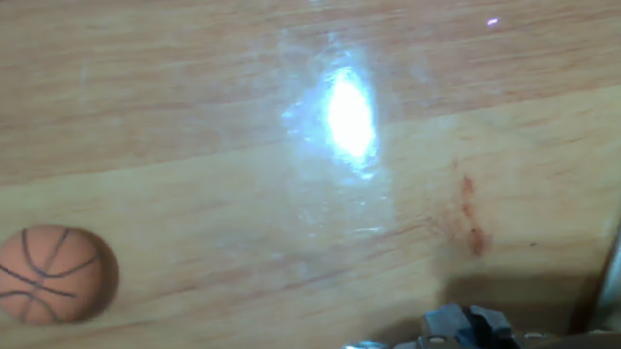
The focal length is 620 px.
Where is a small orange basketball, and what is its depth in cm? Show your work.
Pixel: (44, 274)
Edge pixels: (45, 226), (45, 323)
Apparent span = 323 - 226 = 97 px
Actual span ≈ 6.1 cm
Depth = focal length * actual span / apparent span = 620 * 6.1 / 97 = 39.0 cm
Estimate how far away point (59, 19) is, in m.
0.405
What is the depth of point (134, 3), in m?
0.403
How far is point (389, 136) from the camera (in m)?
0.396
